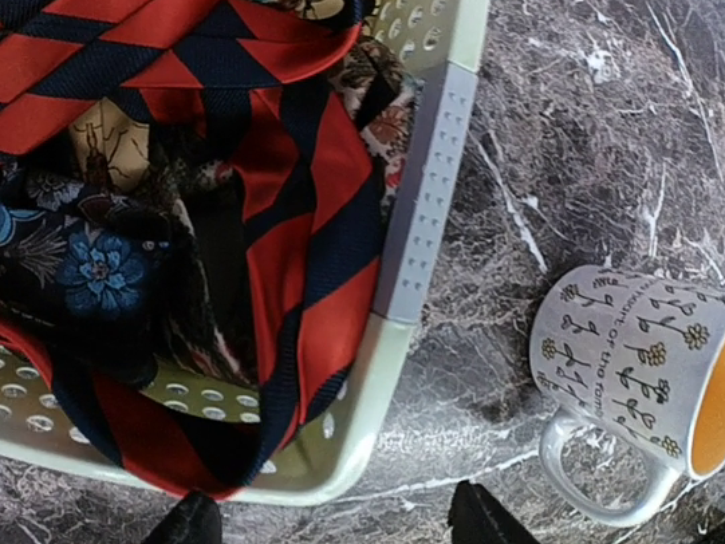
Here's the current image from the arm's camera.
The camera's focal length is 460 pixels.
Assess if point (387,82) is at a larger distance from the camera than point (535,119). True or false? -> False.
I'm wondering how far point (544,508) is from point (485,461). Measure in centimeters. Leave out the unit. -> 8.9
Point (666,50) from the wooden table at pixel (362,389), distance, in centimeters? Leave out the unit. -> Can't see any wooden table.
